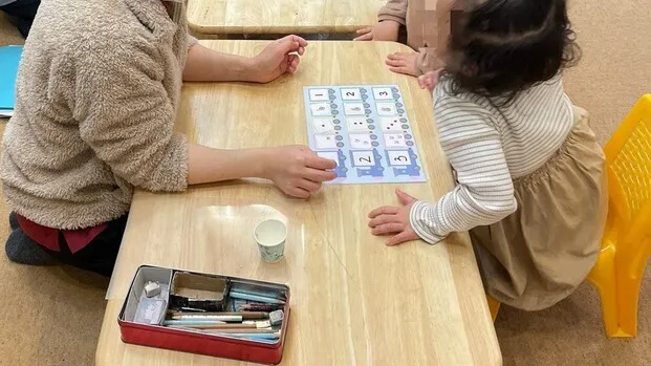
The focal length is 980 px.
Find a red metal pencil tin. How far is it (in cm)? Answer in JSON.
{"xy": [207, 315], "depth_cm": 136.7}
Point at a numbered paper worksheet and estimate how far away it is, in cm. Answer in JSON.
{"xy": [364, 133], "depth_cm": 162.0}
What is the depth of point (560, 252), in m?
1.694
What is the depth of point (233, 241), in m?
1.465
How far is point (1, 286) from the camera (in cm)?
195.9
